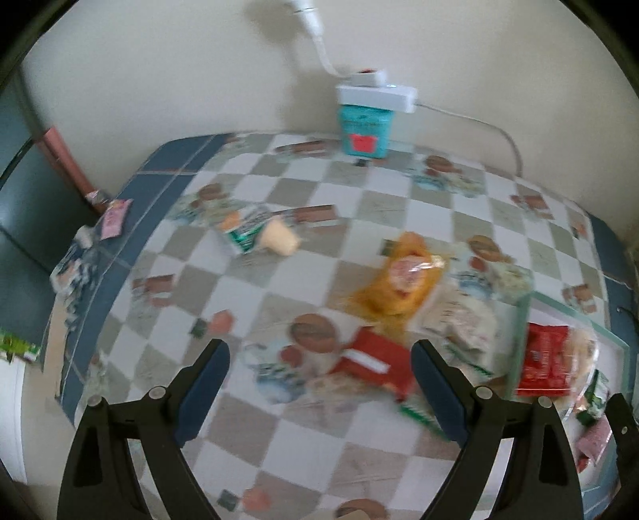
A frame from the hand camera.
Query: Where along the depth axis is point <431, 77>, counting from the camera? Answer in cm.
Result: ~25.4 centimeters
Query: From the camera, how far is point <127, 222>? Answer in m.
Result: ~0.377 meters
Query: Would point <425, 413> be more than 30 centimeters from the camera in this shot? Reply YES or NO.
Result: NO
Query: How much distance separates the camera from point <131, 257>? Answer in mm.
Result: ~327 millimeters
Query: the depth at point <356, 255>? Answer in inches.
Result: ~11.0 inches
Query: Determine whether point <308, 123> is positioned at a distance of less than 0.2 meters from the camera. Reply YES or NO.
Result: NO
